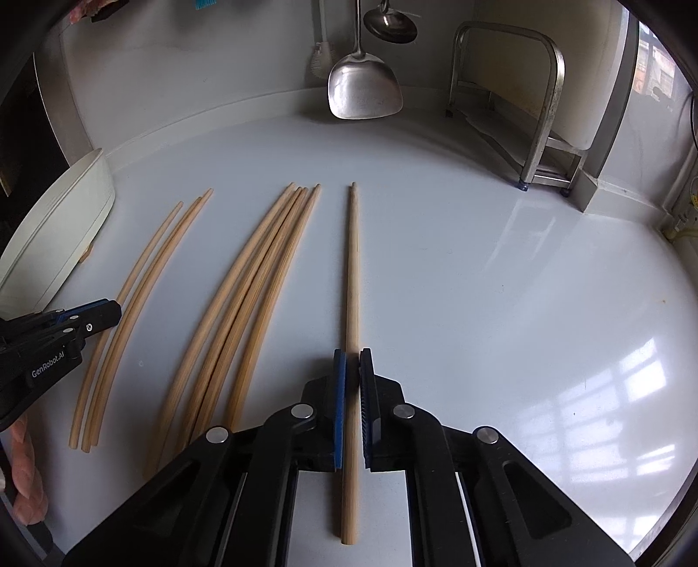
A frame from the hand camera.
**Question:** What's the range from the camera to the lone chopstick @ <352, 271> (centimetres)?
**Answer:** It's about 15.7cm away.

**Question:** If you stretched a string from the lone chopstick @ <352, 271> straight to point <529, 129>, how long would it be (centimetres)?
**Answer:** roughly 31.7cm

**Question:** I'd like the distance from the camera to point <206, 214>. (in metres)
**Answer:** Roughly 0.200m from the viewpoint.

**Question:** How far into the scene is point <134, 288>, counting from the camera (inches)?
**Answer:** The depth is 6.3in.

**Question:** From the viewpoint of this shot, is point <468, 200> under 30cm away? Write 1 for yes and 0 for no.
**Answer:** 1

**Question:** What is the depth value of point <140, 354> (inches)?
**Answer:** 5.1in from the camera.

